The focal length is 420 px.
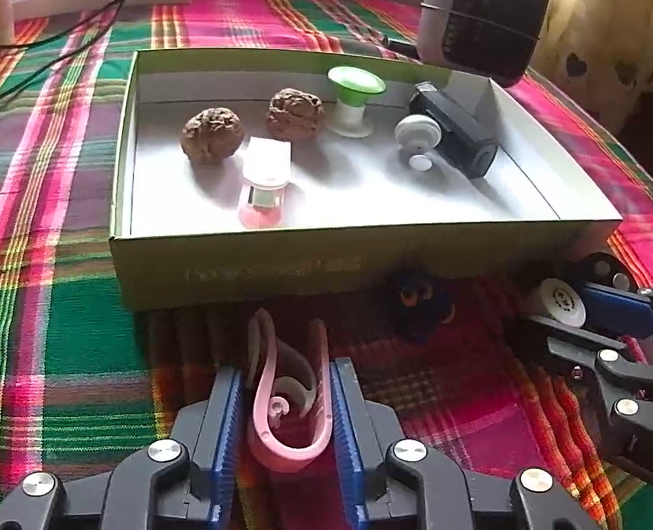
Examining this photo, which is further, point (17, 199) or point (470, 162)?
point (470, 162)

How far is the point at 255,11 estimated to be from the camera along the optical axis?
0.367 meters

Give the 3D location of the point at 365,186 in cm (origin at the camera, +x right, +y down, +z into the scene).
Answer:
(1.9, -3.8, 20.0)

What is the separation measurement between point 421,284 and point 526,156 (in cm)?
16.3

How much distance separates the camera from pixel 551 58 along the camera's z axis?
2.226 feet

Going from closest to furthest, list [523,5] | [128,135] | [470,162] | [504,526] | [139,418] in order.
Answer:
[504,526]
[139,418]
[128,135]
[470,162]
[523,5]

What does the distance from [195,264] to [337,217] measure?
0.079 meters

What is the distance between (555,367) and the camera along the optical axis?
0.440 ft

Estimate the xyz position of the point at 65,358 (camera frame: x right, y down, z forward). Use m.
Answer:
(-0.083, 0.030, 0.113)

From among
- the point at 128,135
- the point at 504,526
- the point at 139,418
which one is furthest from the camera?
the point at 128,135

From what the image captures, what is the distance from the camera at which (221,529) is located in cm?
6.6

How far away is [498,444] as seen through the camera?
0.129 meters

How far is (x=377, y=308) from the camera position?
0.156 m

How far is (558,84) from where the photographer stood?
2.275 feet

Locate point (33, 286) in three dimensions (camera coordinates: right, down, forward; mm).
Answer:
(-106, 8, 125)

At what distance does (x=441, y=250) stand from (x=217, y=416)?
9.9 cm

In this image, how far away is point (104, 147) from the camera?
18.2cm

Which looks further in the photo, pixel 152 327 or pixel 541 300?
pixel 541 300

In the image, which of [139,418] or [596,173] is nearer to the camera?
[139,418]

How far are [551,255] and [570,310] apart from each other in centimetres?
3.3

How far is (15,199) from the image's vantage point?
0.148 m

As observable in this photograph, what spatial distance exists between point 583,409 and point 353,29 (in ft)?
1.285

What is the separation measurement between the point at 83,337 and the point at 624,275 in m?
0.239
